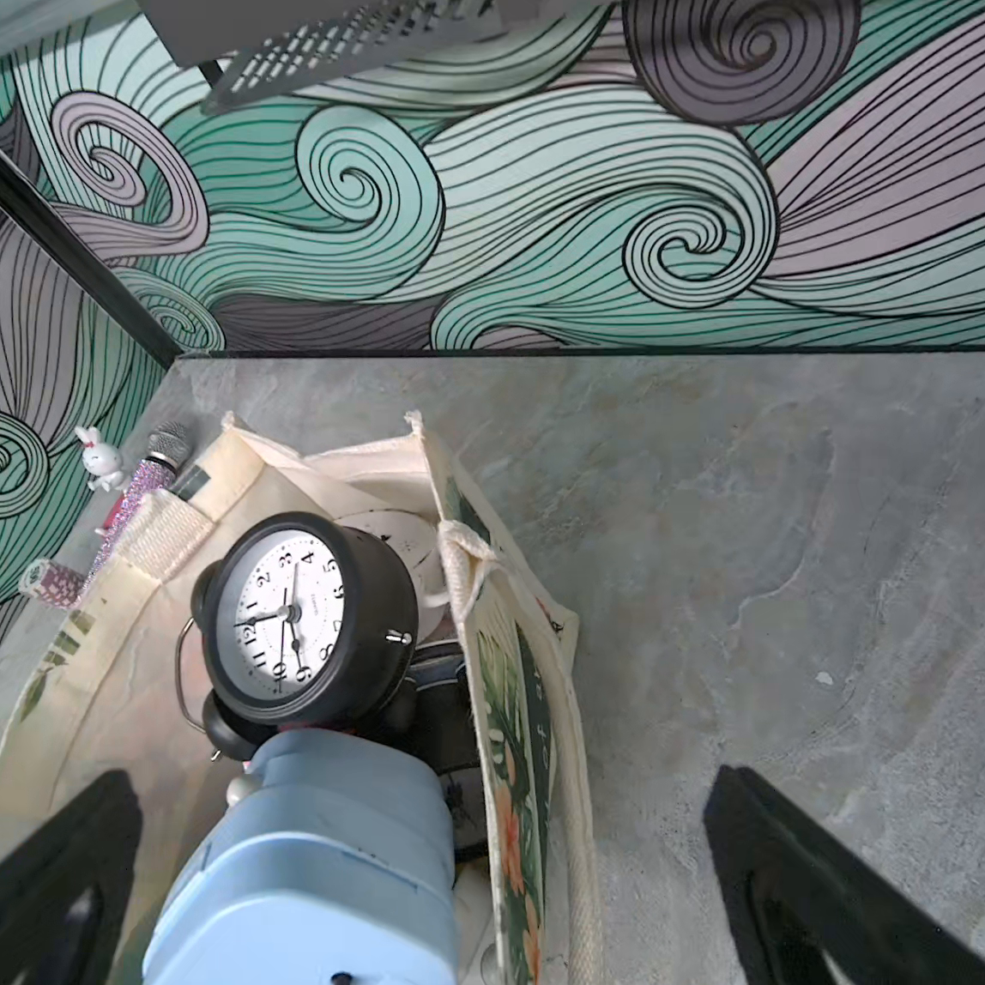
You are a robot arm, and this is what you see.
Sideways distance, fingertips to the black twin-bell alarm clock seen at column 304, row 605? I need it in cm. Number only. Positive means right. -4.7
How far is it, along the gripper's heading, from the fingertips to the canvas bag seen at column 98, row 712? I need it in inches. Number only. 5.4
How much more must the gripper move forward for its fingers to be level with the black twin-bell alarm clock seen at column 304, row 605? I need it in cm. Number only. 13.0
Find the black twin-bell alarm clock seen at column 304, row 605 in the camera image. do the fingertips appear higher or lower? lower
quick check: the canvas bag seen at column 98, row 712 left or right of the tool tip left
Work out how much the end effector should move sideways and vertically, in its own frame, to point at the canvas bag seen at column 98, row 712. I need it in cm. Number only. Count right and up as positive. (-15.4, -13.2)
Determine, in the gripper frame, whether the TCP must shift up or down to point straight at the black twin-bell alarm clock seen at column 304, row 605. down
